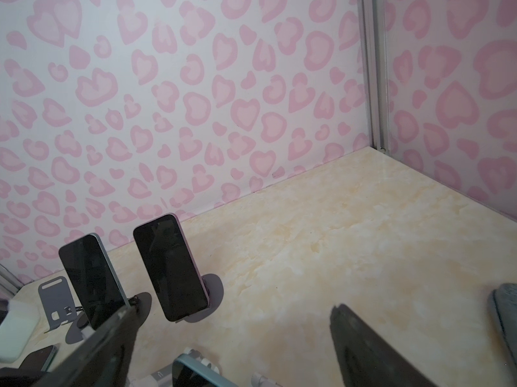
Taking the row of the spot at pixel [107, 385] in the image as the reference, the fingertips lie above it.
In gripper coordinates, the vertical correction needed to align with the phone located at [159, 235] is 10.8 centimeters down.
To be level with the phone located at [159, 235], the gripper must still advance 20.0 centimeters.
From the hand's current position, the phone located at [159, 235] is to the left.
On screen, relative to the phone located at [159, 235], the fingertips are lower.
